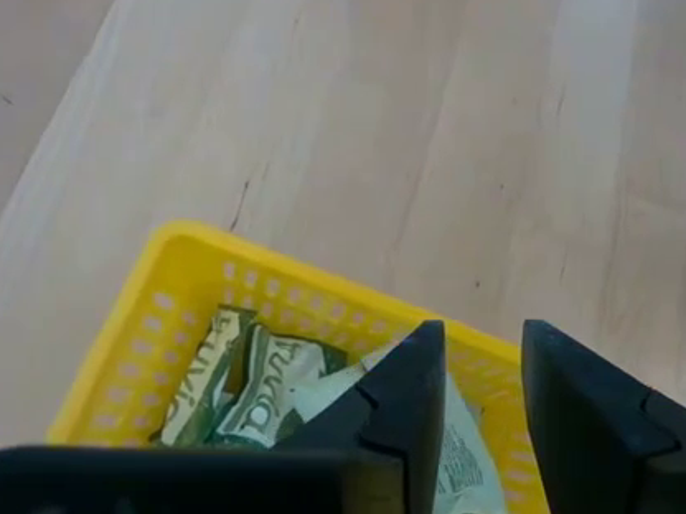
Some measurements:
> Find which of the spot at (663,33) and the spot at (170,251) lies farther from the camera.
I think the spot at (663,33).
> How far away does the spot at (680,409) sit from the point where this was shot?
Its depth is about 63 millimeters.
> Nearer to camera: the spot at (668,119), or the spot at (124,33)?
The spot at (124,33), by the look of it.
